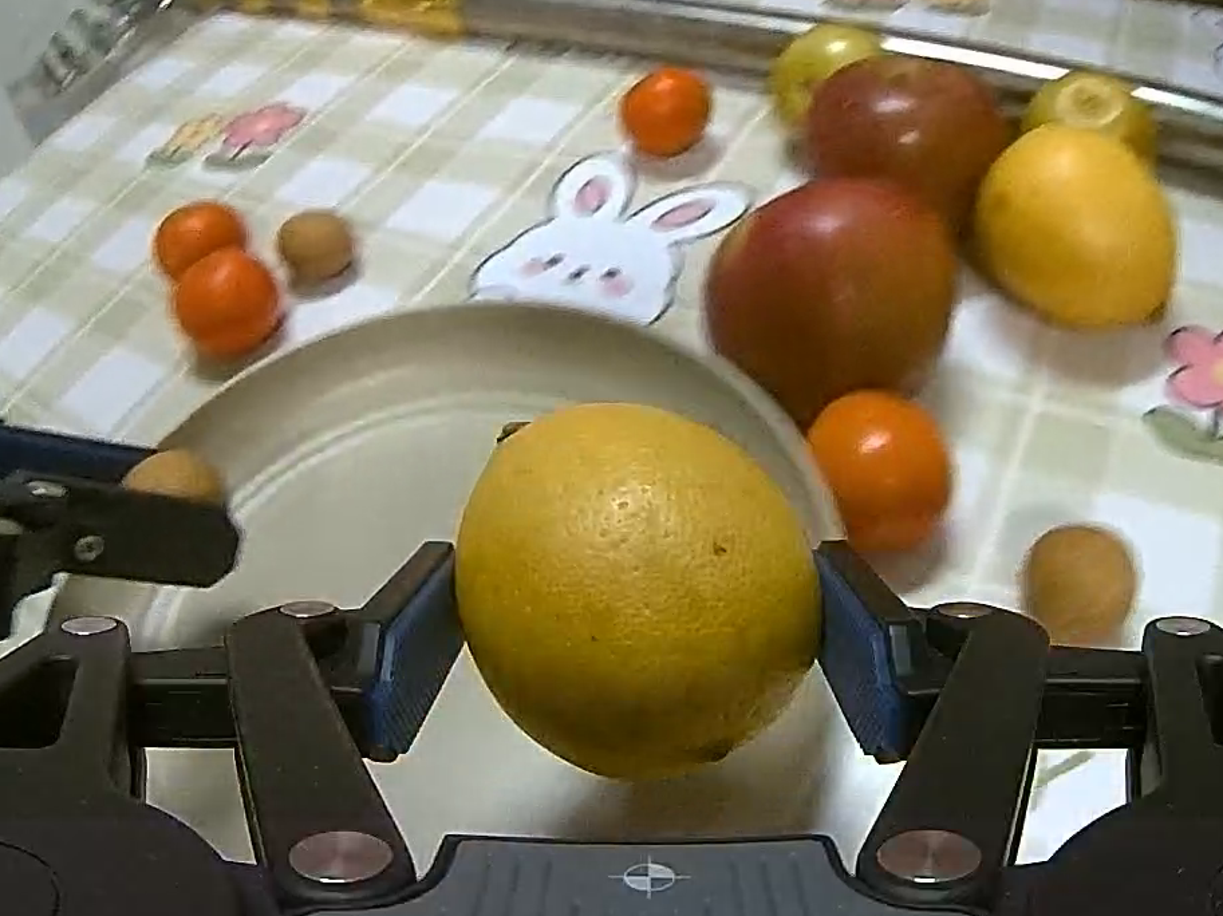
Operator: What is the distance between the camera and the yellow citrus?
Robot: About 11.6 cm.
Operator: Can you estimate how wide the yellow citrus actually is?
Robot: About 4.7 cm.
